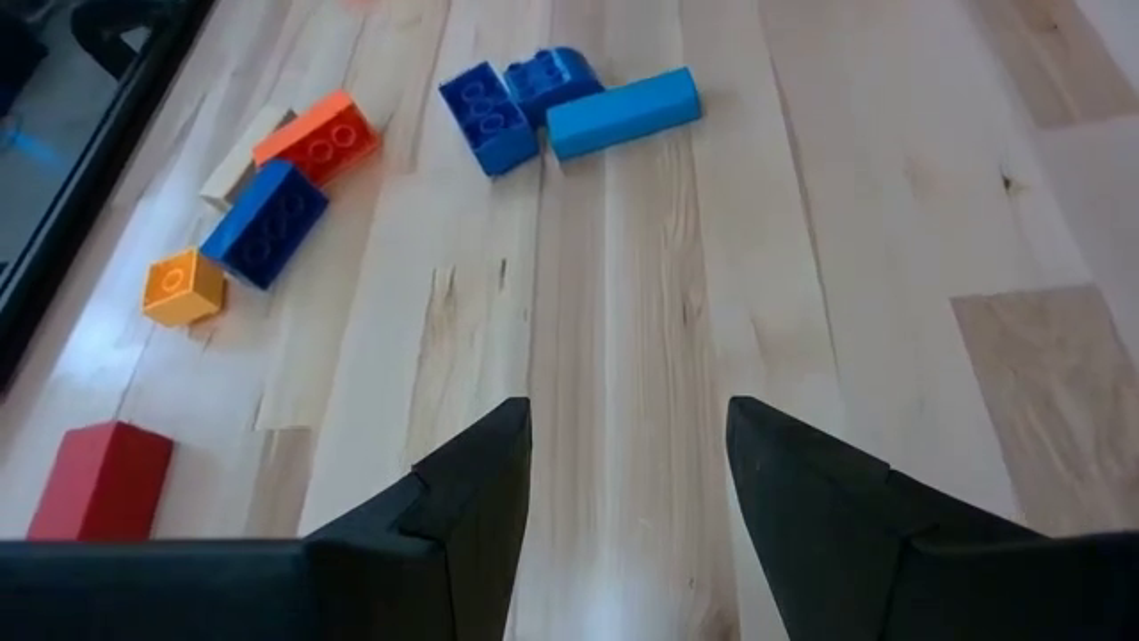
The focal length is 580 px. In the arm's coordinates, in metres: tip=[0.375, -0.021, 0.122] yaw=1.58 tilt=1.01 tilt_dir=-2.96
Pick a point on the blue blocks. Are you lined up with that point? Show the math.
Blue blocks: at (513, 113)
Where the gripper would land if it went straight down: (692, 566)
Offset right in the picture ≈ -0.062 m
Offset up in the picture ≈ 0.223 m
Picture right, in the arm's axes = (cos(yaw), sin(yaw)) = (cos(1.58), sin(1.58)) = (-0.009, 1.000)
Picture up, in the arm's axes = (-sin(yaw), cos(yaw)) = (-1.000, -0.009)
Move = offset right * picture right + offset up * picture up = -0.062 * (-0.009, 1.000) + 0.223 * (-1.000, -0.009) = (-0.222, -0.064) m
Goal = tip + move = (0.375, -0.021) + (-0.222, -0.064) = (0.153, -0.085) m
Length of the move = sqrt((-0.222)^2 + (-0.064)^2) = 0.231 m
Lined up (within 0.02 m)? 0.231 >= 0.02, so no
